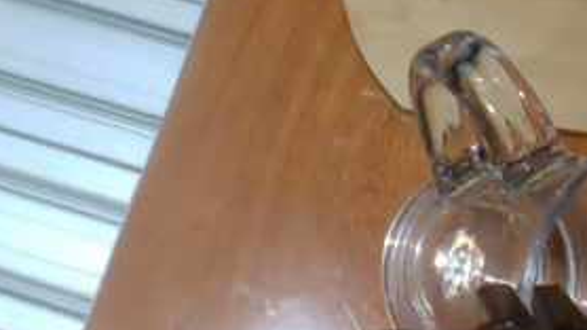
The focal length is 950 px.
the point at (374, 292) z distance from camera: 44.0 cm
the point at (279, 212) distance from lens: 45.3 cm
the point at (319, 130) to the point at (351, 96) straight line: 2.3 cm
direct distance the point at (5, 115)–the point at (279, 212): 14.7 cm
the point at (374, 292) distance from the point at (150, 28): 17.4 cm
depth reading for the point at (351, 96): 46.1 cm
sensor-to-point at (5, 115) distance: 48.4 cm
